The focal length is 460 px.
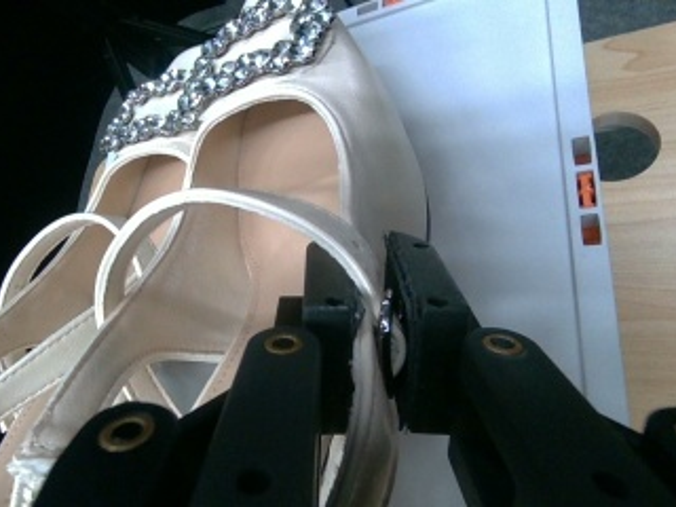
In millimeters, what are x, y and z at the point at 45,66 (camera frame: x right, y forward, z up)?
(-761, 1157, 487)

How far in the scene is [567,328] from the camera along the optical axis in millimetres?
138

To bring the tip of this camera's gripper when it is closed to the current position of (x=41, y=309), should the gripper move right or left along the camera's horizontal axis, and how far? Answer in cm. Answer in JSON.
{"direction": "left", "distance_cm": 11.9}

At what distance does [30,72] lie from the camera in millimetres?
1126

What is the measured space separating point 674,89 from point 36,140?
1330 mm

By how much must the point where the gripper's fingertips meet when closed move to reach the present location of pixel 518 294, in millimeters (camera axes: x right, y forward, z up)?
(53, 36, -7)

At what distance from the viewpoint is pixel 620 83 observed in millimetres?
317

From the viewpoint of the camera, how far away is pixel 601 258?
0.137 metres

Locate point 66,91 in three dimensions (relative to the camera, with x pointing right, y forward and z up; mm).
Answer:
(-742, 1218, 442)

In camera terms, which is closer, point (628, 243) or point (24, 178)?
point (628, 243)

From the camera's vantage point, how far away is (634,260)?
11.08 inches

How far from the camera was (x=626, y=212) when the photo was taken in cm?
29.1

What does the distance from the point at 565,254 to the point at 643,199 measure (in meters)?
0.190

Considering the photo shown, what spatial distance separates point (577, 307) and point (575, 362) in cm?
1.6

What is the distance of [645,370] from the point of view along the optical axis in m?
0.264

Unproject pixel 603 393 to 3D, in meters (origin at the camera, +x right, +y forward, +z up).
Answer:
(0.073, 0.128, -0.039)

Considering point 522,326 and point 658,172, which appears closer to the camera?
point 522,326

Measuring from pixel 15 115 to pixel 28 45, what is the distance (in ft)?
0.586

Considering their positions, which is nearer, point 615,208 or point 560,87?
point 560,87

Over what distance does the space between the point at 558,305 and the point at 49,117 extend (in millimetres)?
1385

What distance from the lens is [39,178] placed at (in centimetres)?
117.0

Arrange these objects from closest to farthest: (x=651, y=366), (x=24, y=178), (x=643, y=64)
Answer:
(x=651, y=366)
(x=643, y=64)
(x=24, y=178)

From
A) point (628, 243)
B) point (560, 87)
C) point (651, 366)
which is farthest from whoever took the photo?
point (628, 243)

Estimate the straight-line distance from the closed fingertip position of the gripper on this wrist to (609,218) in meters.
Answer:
0.249

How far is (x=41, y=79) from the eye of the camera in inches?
45.37

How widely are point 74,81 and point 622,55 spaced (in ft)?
4.407

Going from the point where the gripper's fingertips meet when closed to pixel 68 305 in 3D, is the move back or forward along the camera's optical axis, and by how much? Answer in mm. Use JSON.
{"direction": "forward", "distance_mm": 65}
